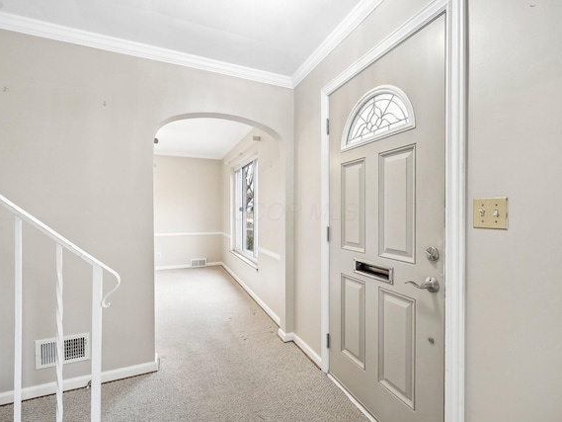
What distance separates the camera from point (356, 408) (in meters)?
1.71

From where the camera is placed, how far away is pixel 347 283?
73.7 inches

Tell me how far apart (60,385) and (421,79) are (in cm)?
215

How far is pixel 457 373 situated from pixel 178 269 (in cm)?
562

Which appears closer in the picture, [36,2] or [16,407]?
[16,407]

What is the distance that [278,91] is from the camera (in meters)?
2.60

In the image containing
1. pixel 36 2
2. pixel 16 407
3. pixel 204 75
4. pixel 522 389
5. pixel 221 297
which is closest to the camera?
pixel 522 389

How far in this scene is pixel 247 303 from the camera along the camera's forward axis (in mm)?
3727

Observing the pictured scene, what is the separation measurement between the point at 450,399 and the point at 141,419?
1734mm

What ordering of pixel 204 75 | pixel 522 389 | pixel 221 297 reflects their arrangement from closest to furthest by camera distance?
pixel 522 389 → pixel 204 75 → pixel 221 297

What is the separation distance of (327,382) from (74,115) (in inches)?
104

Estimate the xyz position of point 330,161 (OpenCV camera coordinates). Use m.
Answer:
(0.38, -0.37, 2.03)

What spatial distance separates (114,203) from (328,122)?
1722 mm

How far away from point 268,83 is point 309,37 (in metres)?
0.66

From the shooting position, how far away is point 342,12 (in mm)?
1726

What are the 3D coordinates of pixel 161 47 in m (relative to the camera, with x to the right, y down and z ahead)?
(-0.93, -1.28, 2.20)

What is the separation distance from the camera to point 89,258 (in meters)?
1.27

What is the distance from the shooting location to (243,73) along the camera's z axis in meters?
2.46

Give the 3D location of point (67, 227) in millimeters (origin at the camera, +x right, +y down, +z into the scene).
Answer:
(-1494, 118, 1999)

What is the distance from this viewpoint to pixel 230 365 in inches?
89.0

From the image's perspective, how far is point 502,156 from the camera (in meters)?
0.97

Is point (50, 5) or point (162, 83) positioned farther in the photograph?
point (162, 83)

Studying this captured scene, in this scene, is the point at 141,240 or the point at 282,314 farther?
the point at 282,314
